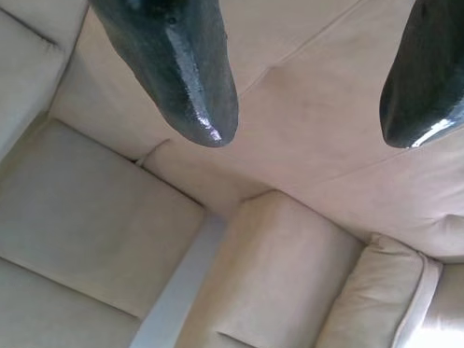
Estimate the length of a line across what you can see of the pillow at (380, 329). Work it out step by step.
Physical size ≈ 19.1 cm
Edge pixels: (333, 308), (407, 342)
Size in the image = sqrt((407 - 333)^2 + (342 - 308)^2) = 81 px
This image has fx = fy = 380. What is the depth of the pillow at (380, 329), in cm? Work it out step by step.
Depth = focal length * physical size / size in the image = 380 * 19.1 / 81 = 89.6 cm
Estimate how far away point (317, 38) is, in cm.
53.0
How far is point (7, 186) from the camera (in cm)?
94.5
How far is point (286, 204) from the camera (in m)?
1.01
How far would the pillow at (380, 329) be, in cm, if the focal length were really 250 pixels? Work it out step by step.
Depth = focal length * physical size / size in the image = 250 * 19.1 / 81 = 59.0 cm
